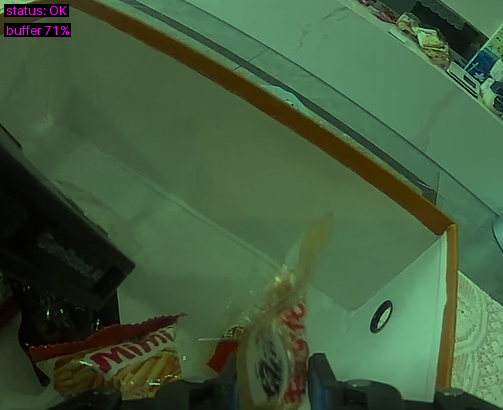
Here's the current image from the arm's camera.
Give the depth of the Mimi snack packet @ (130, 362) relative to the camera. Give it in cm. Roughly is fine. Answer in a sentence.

In this image, the depth of the Mimi snack packet @ (130, 362) is roughly 17 centimetres.

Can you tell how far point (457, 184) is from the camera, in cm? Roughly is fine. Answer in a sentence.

Measured from the camera, point (457, 184) is 147 centimetres away.

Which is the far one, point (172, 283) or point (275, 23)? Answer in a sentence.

As for point (172, 283) and point (275, 23), the farther away is point (275, 23).

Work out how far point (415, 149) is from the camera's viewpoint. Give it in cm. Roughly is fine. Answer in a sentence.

The distance between the lens and point (415, 149) is 149 centimetres.

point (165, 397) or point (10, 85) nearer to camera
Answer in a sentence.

Weighing point (165, 397) against point (10, 85) for camera distance, the nearer is point (165, 397).

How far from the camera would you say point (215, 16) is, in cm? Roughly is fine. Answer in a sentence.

The distance between the lens and point (215, 16) is 154 centimetres.

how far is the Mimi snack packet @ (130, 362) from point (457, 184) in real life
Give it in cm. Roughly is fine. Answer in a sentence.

The segment joining point (457, 184) and the Mimi snack packet @ (130, 362) has a length of 155 centimetres.

